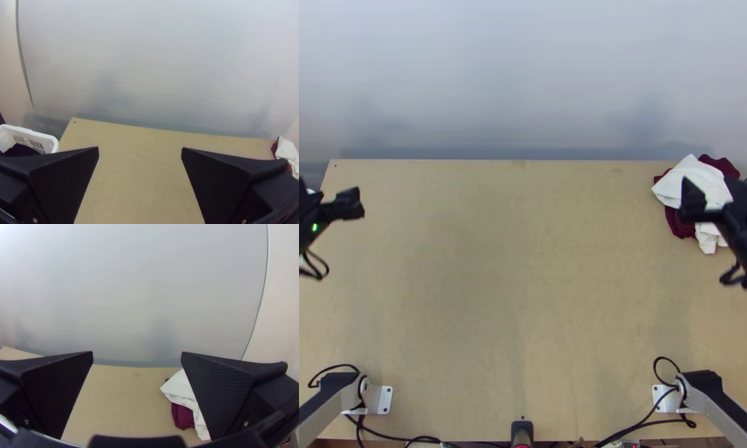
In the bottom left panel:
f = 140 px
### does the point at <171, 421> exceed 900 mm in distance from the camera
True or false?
False.

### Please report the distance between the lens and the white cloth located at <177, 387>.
Around 429 mm.

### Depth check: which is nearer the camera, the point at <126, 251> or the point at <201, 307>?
The point at <126, 251>.

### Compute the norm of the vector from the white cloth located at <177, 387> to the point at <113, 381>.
Around 236 mm.

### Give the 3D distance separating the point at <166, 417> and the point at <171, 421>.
Around 21 mm.

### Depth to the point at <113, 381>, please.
Around 508 mm.

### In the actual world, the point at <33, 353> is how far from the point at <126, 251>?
Around 877 mm.

